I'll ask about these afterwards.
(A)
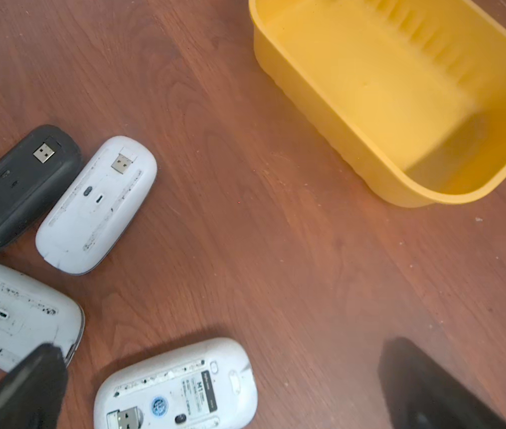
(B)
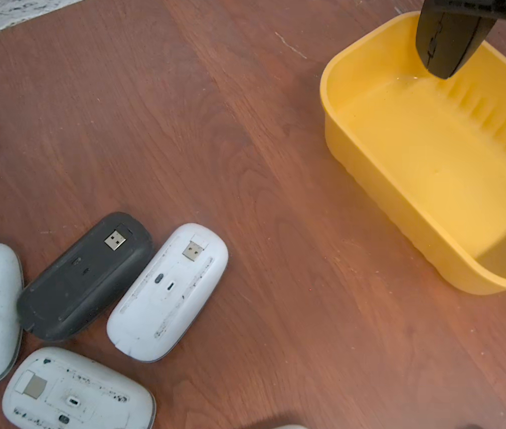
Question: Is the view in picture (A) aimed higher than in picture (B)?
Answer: No

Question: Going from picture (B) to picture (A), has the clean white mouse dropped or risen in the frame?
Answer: Risen

